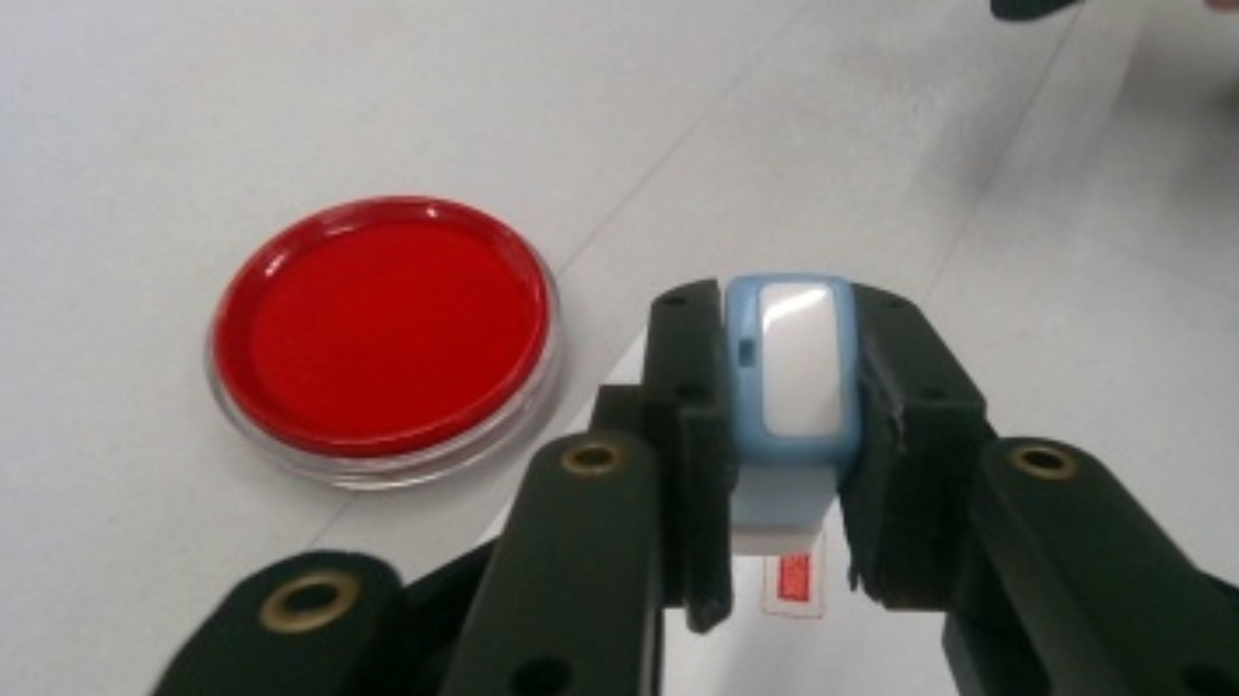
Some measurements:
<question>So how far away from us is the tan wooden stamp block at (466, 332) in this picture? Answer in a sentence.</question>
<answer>This photo doesn't show any tan wooden stamp block.</answer>
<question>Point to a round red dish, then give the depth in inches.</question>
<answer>(386, 330), 7.1 inches</answer>
